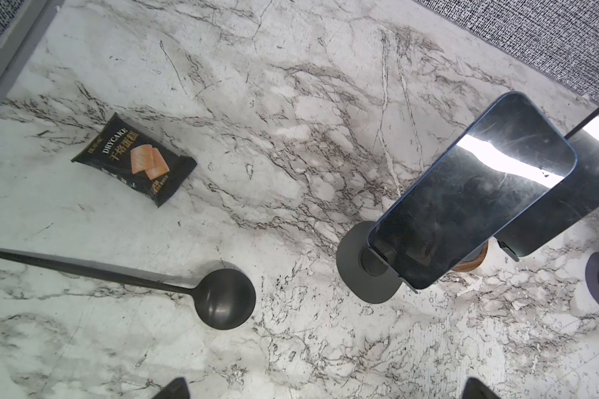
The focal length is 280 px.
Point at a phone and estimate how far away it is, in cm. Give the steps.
Pixel: (510, 157)
Edges: (437, 160), (501, 227)
Size in the image = sqrt((501 - 437)^2 + (227 - 160)^2) = 93 px
Real size ≈ 6.8 cm
Distance = focal length * real size / size in the image = 280 * 6.8 / 93 = 20.5 cm
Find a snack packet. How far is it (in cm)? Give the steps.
Pixel: (122, 152)
Edges: (122, 181), (149, 137)
Size in the image = sqrt((149 - 122)^2 + (181 - 137)^2) = 52 px
Real size ≈ 4.2 cm
Distance = focal length * real size / size in the image = 280 * 4.2 / 52 = 22.6 cm
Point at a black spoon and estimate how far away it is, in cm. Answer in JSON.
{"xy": [223, 294], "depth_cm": 23.1}
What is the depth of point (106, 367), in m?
0.211
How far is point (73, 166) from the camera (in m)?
0.231
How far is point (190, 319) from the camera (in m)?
0.235
